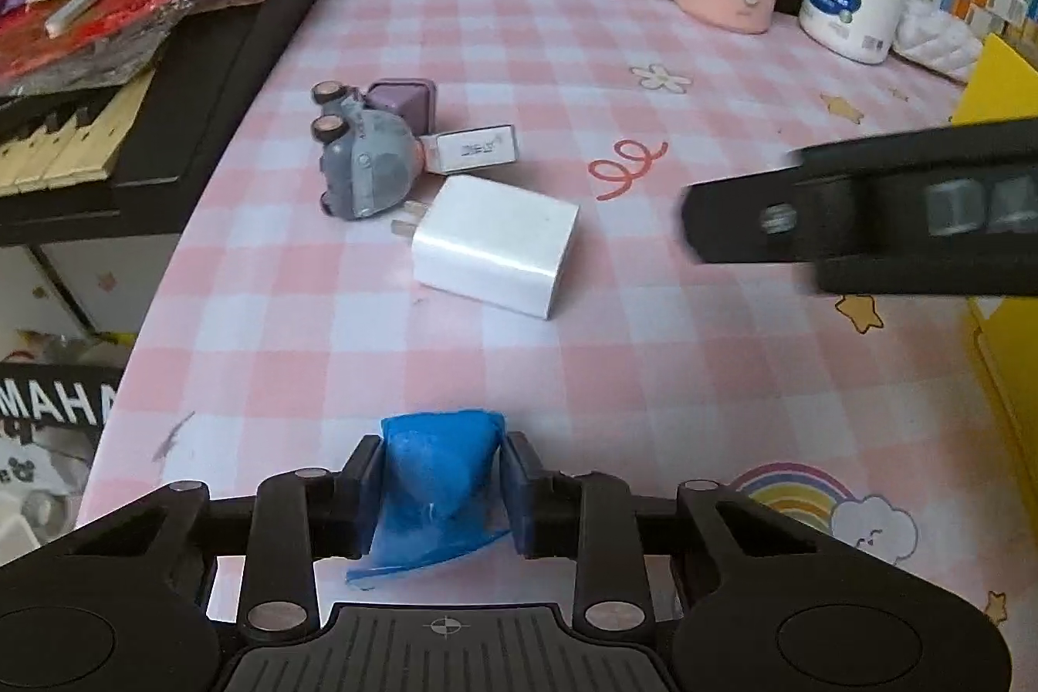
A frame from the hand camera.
Operator: Going by the picture, should the grey toy car be shifted right or left to make it less off-centre?
Robot: Right
Operator: Which side border of the image, right or left, has less space between it and the grey toy car?
Robot: Left
Operator: Suppose we store range-from-camera for the small blue wrapped packet at pixel (434, 481) and the white charger block at pixel (495, 246). Which gets the maximum of the two ranges, the small blue wrapped packet at pixel (434, 481) or the white charger block at pixel (495, 246)?
Robot: The white charger block
Operator: A robot reported the small blue wrapped packet at pixel (434, 481) as the more distant object compared with the white charger block at pixel (495, 246). Was that report accurate?
Robot: No
Operator: If a level laser beam moves downward across the image from its top, which of the small blue wrapped packet at pixel (434, 481) or the purple cube at pixel (400, 99) does it cross first?
Robot: The purple cube
